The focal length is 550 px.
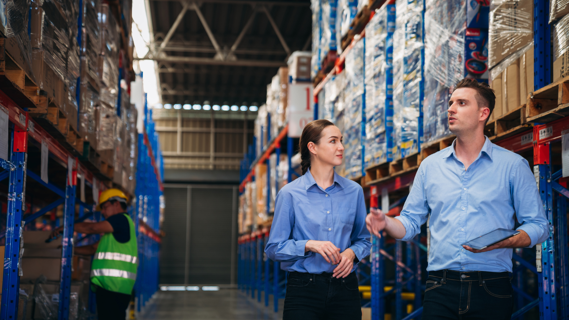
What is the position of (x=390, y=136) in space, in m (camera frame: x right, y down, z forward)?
(1.02, -0.23, 5.28)

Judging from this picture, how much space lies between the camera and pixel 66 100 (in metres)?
4.58

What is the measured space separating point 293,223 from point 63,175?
15.2 ft

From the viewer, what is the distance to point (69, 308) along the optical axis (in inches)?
226

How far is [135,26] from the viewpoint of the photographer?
14852 millimetres

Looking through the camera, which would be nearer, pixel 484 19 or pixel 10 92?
pixel 10 92

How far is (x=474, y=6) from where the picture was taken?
386 cm

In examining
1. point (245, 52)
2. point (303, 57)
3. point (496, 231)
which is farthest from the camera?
point (245, 52)

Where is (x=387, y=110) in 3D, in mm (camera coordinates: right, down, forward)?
(999, -473, 5301)

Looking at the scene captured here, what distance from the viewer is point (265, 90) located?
2169 centimetres

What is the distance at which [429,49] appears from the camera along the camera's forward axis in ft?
14.8

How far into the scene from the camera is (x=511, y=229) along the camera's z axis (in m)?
2.35

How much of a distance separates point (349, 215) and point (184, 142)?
70.3 feet

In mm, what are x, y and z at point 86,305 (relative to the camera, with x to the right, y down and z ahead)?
(-2360, 1734, 6543)

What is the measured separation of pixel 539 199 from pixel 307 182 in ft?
3.63

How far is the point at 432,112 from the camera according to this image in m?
4.32

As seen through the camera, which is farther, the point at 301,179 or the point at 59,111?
the point at 59,111

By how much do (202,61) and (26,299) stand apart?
1103 centimetres

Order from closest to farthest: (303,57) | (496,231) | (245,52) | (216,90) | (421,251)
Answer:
1. (496,231)
2. (303,57)
3. (421,251)
4. (245,52)
5. (216,90)

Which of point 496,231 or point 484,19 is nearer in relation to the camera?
point 496,231

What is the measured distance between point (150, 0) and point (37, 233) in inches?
392

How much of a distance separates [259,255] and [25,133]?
11.7 metres

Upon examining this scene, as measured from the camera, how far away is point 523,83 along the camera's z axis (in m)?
3.31
